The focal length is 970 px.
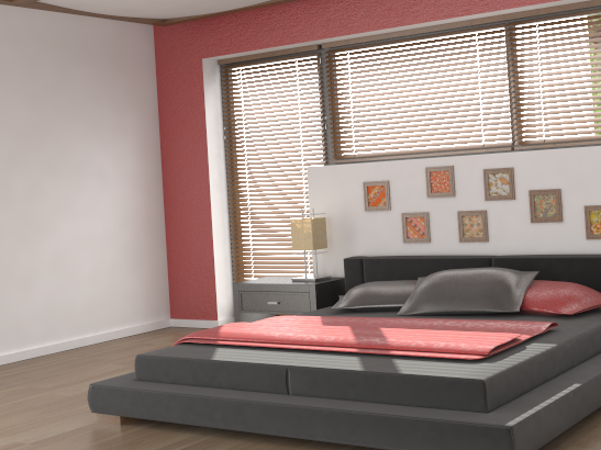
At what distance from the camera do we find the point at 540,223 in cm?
592

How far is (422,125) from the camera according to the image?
6.64 meters

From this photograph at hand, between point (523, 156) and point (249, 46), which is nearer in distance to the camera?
point (523, 156)

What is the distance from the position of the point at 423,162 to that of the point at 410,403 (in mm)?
2734

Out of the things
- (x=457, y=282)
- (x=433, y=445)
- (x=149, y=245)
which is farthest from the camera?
(x=149, y=245)

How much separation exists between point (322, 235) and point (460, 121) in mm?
1210

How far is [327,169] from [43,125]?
2.04 metres

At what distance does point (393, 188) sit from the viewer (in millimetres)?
6496

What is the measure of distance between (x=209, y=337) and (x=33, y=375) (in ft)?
5.59

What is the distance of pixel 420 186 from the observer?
6381 millimetres

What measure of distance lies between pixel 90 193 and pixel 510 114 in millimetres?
3107

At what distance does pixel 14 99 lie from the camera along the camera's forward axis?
6.69 m

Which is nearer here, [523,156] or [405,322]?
[405,322]

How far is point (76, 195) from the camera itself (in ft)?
23.4

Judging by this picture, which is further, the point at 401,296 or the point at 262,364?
the point at 401,296

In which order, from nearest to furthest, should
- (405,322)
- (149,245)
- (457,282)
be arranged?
1. (405,322)
2. (457,282)
3. (149,245)

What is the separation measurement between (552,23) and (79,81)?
3408mm

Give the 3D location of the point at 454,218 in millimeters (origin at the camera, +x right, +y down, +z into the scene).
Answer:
(988, -40, 6254)

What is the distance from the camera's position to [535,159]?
5.91 m

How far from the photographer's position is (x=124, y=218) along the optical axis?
7.52m

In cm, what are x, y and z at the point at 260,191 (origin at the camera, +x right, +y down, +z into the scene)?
(-30, -26, 749)

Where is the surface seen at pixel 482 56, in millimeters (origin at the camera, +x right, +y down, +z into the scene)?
(1199, -1108, 6340)

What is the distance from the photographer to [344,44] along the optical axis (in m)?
6.94
